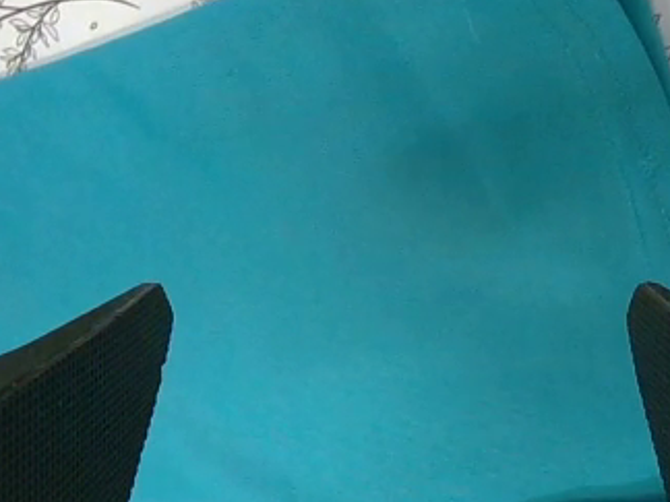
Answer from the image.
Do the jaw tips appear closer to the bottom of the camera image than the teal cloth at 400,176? yes
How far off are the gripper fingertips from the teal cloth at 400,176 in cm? 8.4 cm
